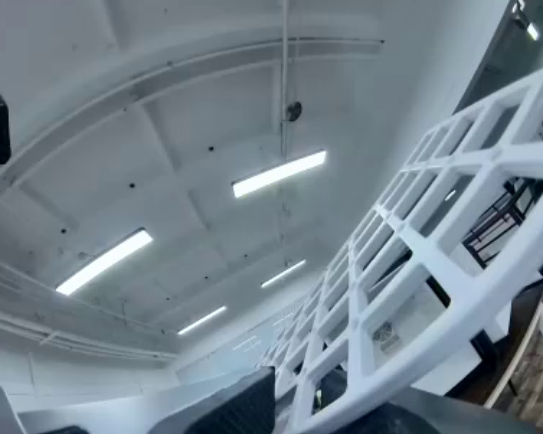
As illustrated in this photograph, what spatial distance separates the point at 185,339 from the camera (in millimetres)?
5084

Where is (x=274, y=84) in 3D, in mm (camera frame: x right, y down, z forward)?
(2, -1531, 2418)

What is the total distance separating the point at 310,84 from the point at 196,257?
3376mm

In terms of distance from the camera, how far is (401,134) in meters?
2.657

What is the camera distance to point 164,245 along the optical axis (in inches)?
134.74

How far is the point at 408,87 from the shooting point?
224.9 cm

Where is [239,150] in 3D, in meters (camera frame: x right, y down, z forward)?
(-0.423, -0.879, 2.923)

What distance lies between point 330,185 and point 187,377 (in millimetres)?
5718

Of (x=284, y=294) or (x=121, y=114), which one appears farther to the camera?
(x=284, y=294)

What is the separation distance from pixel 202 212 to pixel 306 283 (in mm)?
3577

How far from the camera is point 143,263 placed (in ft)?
11.108

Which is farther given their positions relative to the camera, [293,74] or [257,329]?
[257,329]

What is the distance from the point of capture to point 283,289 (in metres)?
5.721

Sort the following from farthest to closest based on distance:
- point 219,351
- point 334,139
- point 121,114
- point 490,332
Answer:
1. point 219,351
2. point 334,139
3. point 121,114
4. point 490,332

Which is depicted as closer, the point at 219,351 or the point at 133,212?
the point at 133,212

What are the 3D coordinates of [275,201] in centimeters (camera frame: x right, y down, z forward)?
(7.5, -29.2, 402.8)

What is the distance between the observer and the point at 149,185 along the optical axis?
101.87 inches

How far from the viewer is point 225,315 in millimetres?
5412

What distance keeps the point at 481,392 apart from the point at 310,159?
2.470 meters

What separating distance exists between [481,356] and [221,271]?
488.7cm

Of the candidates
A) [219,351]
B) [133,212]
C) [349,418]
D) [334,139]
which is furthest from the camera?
[219,351]

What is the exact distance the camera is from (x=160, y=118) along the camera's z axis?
6.971ft

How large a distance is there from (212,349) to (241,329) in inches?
35.48
